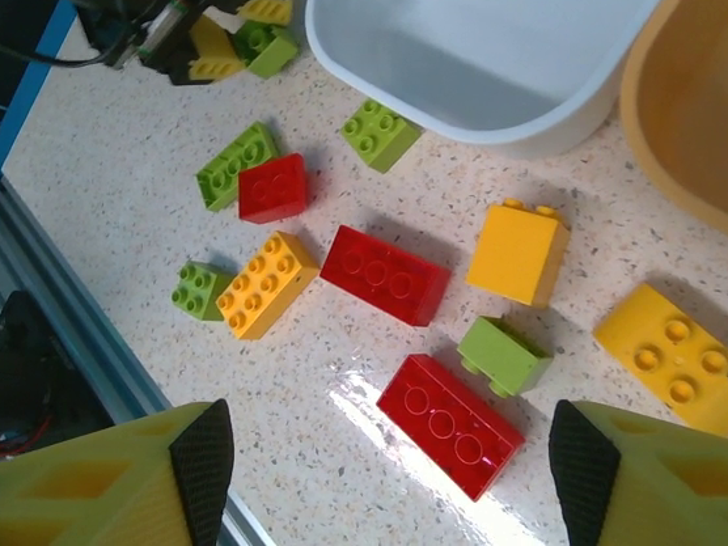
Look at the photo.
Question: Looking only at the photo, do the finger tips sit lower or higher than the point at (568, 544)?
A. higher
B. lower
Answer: A

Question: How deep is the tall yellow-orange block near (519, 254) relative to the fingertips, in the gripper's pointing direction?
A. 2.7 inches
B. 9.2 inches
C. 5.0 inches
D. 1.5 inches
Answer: C

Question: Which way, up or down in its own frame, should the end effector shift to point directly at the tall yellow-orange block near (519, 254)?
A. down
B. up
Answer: A

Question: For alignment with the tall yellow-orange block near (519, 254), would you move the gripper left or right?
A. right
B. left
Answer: A

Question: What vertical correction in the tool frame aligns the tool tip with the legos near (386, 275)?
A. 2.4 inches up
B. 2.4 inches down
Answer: B

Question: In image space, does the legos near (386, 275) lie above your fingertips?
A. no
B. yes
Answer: B

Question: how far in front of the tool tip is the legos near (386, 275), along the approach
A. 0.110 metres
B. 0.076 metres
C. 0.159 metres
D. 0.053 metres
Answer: C

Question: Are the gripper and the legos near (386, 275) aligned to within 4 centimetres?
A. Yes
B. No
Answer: B

